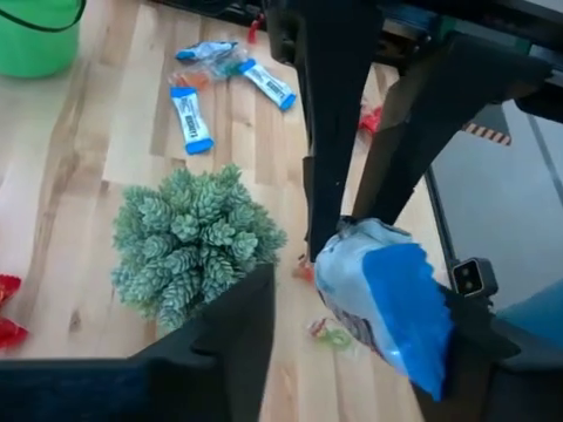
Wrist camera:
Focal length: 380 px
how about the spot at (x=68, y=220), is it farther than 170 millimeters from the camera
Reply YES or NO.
YES
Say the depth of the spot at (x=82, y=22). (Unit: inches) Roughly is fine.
21 inches
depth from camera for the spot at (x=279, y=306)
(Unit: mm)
422 millimeters
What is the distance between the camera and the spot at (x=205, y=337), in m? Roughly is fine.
0.06 meters
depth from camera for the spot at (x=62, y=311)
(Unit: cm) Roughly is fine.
36 centimeters
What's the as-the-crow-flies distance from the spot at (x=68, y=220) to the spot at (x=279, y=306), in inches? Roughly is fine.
9 inches
